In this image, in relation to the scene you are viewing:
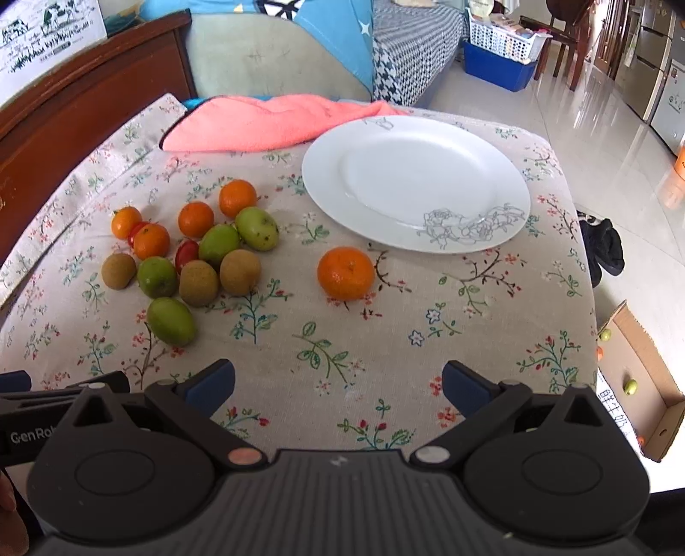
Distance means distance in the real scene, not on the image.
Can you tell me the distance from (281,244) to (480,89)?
1.599 m

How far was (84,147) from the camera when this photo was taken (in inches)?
11.73

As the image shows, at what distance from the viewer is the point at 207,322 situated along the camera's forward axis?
0.196 meters

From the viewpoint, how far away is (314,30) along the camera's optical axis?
1.071 ft

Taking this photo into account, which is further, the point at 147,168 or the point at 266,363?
the point at 147,168

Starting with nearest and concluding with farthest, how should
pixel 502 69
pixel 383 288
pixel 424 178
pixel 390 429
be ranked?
pixel 390 429
pixel 383 288
pixel 424 178
pixel 502 69

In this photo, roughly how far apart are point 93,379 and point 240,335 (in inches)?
3.76

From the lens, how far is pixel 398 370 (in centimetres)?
17.6

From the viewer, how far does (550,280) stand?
207 mm

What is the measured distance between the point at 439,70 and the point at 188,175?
1101 mm

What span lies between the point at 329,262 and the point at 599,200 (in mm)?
1106

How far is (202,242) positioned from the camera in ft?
0.690

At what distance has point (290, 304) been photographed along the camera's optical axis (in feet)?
0.659

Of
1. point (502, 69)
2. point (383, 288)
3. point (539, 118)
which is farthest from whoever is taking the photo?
point (502, 69)

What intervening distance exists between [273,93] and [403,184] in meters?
0.329

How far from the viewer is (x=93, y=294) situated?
21.5 cm

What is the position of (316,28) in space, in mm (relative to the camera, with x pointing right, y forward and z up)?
(-29, 324, 351)

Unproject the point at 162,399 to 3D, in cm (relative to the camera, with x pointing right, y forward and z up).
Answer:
(-4.7, 7.2, -3.0)

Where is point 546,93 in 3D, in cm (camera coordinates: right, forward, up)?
(128.6, 136.8, 120.1)

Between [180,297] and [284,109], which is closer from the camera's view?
[180,297]

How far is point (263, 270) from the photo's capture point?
0.217m

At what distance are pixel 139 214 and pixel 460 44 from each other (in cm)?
187.9

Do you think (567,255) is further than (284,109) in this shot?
No
